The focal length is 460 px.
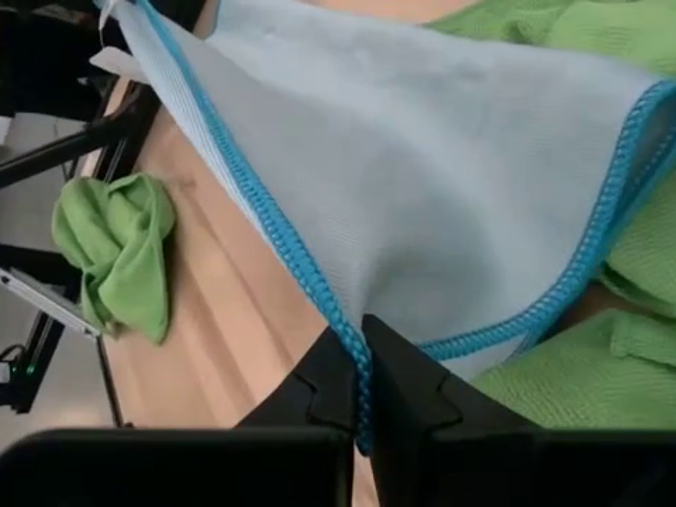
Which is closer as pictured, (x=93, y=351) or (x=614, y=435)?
(x=614, y=435)

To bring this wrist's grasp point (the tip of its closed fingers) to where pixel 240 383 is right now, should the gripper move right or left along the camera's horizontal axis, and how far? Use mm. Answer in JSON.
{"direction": "left", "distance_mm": 75}

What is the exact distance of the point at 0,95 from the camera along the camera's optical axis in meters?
1.496

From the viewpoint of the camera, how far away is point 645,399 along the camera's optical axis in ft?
0.477

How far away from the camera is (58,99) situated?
5.247 feet

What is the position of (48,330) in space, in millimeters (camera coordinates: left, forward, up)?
(420, 632, -111)

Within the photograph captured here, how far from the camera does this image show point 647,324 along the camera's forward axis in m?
0.158

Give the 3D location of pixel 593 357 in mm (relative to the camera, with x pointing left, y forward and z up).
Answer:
(-88, 163, -36)

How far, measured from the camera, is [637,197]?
5.89 inches

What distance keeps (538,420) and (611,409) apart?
0.072ft

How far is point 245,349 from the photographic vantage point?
1.084 ft

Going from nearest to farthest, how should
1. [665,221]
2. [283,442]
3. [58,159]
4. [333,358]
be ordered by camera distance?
[283,442], [333,358], [665,221], [58,159]

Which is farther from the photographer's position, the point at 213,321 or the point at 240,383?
the point at 213,321

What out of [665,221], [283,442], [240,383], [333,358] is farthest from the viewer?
[240,383]

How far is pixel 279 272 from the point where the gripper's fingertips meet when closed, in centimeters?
21.4

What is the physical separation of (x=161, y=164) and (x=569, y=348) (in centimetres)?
44.4

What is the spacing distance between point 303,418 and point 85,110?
6.475ft

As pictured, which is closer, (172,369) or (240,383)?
(240,383)

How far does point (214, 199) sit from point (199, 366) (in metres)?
0.145

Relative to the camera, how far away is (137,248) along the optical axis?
0.417 m

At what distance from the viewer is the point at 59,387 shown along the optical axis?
1.997 feet

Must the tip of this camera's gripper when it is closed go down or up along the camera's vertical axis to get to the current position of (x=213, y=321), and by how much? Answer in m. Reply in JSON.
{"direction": "down", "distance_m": 0.036}

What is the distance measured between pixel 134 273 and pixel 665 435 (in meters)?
0.430

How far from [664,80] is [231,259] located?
0.293 m

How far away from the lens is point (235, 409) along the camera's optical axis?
326 millimetres

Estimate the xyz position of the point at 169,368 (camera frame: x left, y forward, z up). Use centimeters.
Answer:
(15.3, 40.3, -10.4)

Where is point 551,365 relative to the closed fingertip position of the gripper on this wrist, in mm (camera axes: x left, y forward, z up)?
(-72, 57, -20)
